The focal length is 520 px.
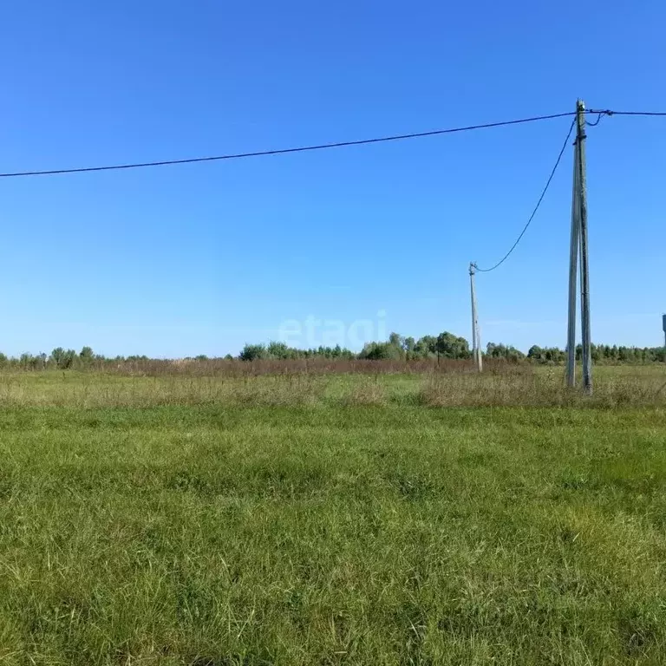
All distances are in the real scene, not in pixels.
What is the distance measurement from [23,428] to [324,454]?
612 centimetres

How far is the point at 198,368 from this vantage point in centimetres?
2945

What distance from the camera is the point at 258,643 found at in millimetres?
2502

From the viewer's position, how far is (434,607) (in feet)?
9.32

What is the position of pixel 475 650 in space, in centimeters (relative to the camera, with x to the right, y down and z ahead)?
(66, 148, 244)

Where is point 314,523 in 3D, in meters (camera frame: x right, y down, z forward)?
(-0.15, 1.51, 4.16)

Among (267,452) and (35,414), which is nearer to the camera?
(267,452)

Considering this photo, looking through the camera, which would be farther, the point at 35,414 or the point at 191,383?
the point at 191,383

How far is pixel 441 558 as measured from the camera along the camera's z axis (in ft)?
11.3

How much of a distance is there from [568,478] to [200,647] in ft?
15.0

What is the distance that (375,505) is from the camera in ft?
15.3

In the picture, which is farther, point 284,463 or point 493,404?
point 493,404

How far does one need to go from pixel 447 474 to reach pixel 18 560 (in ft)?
13.5

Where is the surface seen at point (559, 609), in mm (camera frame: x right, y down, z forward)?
(1218, 1483, 2812)

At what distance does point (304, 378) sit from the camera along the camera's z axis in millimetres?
17156

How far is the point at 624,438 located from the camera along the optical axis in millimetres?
8352

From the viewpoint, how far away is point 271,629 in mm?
2594

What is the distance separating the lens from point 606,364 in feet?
174

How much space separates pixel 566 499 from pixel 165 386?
40.7 ft

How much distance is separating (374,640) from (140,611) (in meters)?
1.22

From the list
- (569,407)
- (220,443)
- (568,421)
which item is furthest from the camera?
(569,407)

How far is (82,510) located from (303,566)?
2.24 m

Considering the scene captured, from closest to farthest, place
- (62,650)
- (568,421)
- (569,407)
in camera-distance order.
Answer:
1. (62,650)
2. (568,421)
3. (569,407)
